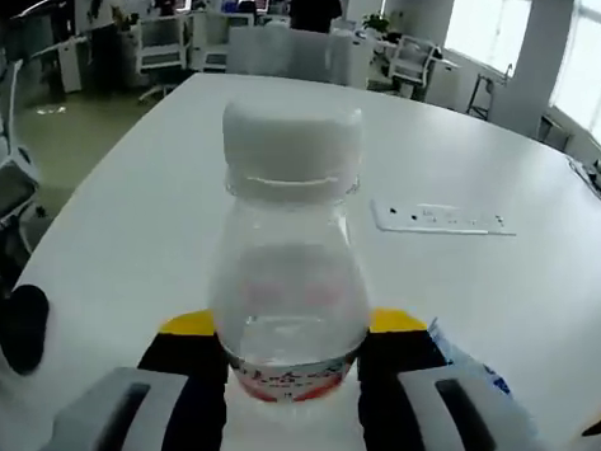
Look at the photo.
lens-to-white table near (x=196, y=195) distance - 13.2 inches
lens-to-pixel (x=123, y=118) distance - 76.0 inches
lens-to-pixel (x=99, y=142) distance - 64.3 inches
